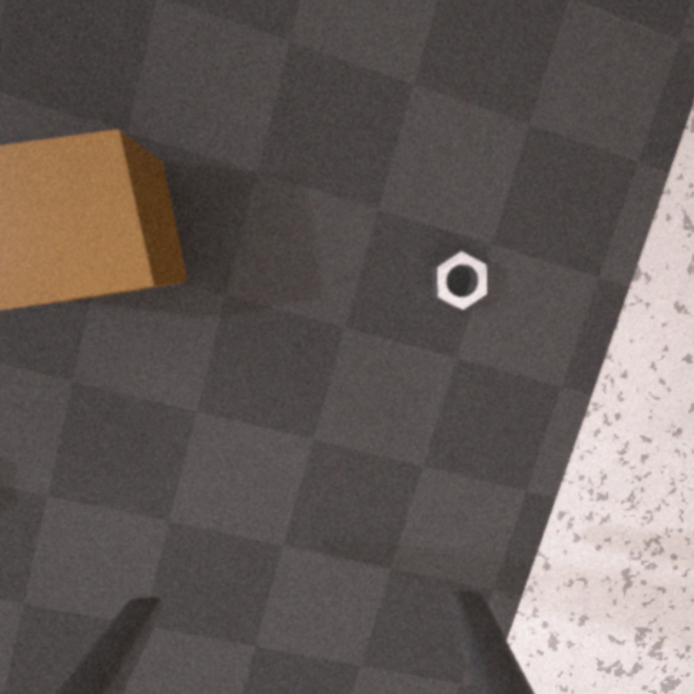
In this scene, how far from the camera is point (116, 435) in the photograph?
140 millimetres

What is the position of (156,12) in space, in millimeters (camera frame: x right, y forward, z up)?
(-46, 125, 80)

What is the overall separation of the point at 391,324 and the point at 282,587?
82 mm

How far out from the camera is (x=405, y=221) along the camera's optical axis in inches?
5.40

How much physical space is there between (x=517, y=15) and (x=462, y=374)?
9.4 cm

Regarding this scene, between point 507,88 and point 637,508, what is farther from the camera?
point 637,508

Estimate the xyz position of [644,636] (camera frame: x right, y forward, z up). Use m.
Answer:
(0.095, 0.163, -0.092)

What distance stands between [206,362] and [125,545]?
56mm

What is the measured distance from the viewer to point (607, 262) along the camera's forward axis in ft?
0.47

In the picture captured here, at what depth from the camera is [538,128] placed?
0.447ft

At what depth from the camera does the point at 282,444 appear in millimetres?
144

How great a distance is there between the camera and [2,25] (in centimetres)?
12.4

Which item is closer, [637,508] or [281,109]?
[281,109]

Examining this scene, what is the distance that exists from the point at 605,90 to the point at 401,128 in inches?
2.20

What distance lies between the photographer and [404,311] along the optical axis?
141 millimetres

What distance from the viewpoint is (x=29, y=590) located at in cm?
14.5
